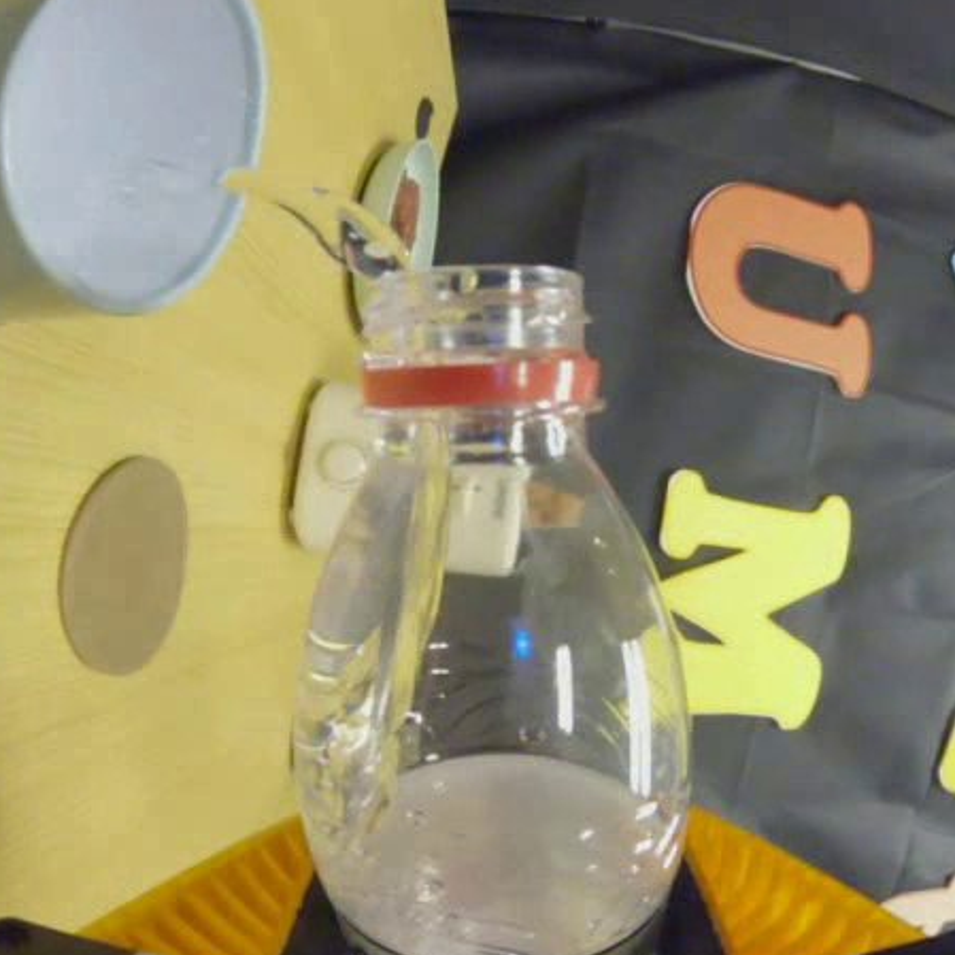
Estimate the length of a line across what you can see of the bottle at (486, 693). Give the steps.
Real size ≈ 5.7 cm
Edges: (298, 693), (683, 693)
Apparent size = 683 - 298 = 385 px
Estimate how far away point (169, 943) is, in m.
0.081
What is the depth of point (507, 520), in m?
0.091
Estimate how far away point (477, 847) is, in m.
0.090
